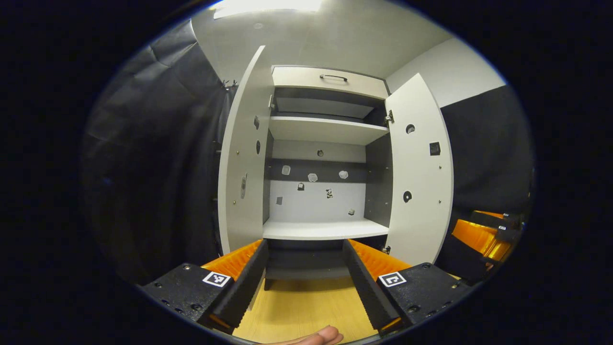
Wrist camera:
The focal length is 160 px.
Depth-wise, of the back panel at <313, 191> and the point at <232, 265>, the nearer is the point at <232, 265>.
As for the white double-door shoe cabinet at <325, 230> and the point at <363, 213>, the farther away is the point at <363, 213>.
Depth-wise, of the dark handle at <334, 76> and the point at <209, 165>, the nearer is the dark handle at <334, 76>.
